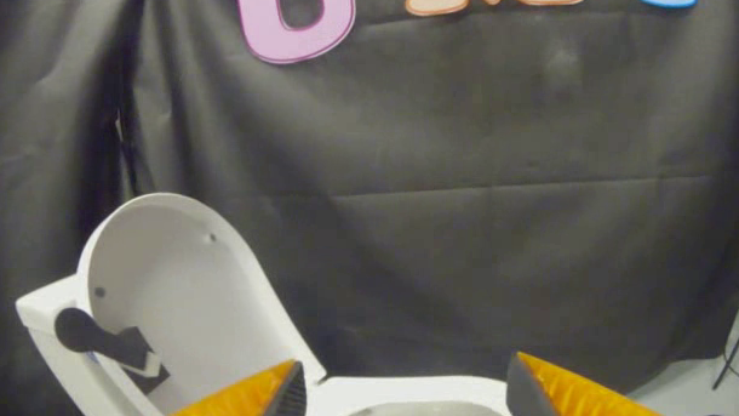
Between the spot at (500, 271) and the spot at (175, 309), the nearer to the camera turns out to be the spot at (175, 309).
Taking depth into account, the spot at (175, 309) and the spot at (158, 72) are sixty-nine centimetres apart.
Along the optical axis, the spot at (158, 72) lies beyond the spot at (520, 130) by twelve centimetres.
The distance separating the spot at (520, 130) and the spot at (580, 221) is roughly twenty-four centimetres.
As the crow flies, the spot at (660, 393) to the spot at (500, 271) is sixty-six centimetres.
